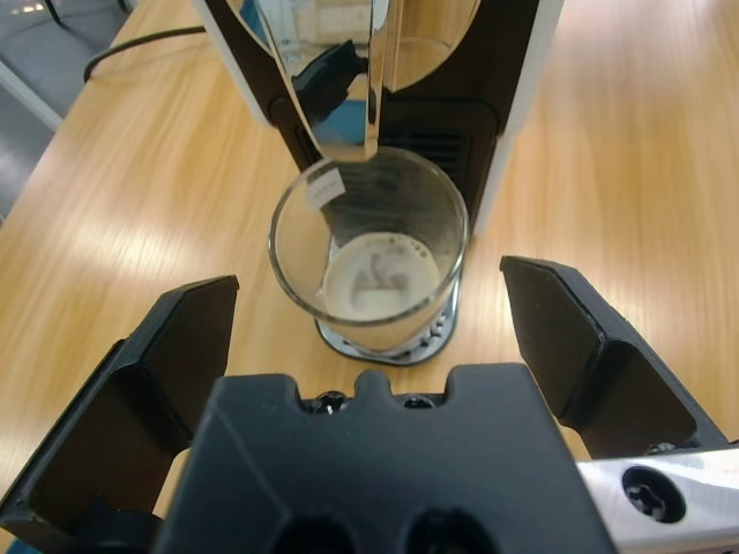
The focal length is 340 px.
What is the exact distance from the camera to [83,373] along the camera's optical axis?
0.24 metres

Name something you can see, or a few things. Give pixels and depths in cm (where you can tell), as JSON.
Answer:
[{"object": "coffee", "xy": [381, 278]}, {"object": "glass", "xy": [370, 247]}, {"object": "shiny spout", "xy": [345, 91], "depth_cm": 8.2}]

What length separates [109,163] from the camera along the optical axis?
0.994 feet

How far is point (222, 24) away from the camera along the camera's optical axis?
0.10m

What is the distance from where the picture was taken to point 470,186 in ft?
0.50

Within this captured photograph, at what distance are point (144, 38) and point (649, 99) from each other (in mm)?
469

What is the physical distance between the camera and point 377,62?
7.7 cm

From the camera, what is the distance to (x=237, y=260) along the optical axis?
251 millimetres

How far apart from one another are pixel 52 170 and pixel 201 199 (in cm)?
16.8

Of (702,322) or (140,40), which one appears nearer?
(702,322)

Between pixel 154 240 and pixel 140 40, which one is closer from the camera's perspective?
pixel 154 240

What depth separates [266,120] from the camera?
0.451 ft

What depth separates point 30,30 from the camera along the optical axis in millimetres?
1819

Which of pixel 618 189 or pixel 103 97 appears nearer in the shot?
pixel 618 189

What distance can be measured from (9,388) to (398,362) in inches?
11.23

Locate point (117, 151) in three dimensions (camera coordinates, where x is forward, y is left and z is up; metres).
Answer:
(0.306, 0.234, 0.133)

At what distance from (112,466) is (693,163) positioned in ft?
1.11

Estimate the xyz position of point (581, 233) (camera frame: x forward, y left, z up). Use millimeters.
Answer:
(223, -134, 43)
